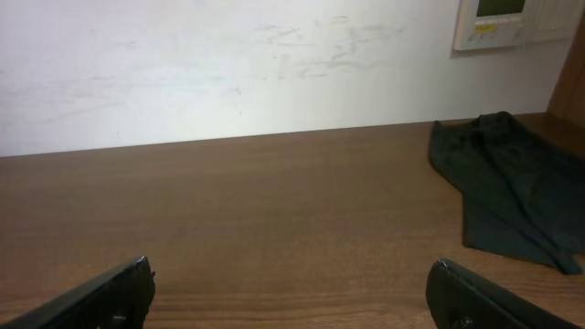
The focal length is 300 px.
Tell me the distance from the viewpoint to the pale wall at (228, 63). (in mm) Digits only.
565

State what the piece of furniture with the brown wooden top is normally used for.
It is normally used as a surface for putting things on.

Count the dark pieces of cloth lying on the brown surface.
There is one dark piece of cloth on the surface.

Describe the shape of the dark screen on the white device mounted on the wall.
Rectangular

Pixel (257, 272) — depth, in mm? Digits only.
313

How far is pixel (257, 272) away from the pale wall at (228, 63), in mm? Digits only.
405

